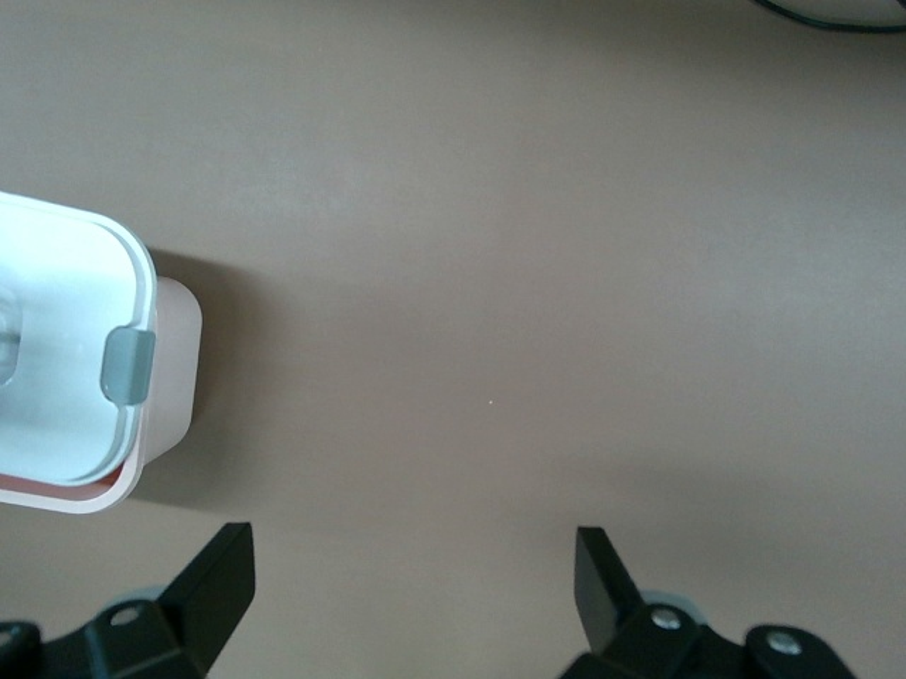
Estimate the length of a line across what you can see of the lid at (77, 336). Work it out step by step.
Physical span ≈ 23.6 cm
Edges: (77, 211), (77, 484)
Span in pixels = 484 - 211 = 273 px
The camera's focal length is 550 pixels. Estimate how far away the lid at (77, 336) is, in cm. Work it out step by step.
Depth = focal length · physical span / span in pixels = 550 · 23.6 / 273 = 47.5 cm
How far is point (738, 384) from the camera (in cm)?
58.7
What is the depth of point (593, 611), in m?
0.133
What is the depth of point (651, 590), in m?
0.609
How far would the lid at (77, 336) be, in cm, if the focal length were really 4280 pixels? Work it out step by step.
Depth = focal length · physical span / span in pixels = 4280 · 23.6 / 273 = 370.0 cm
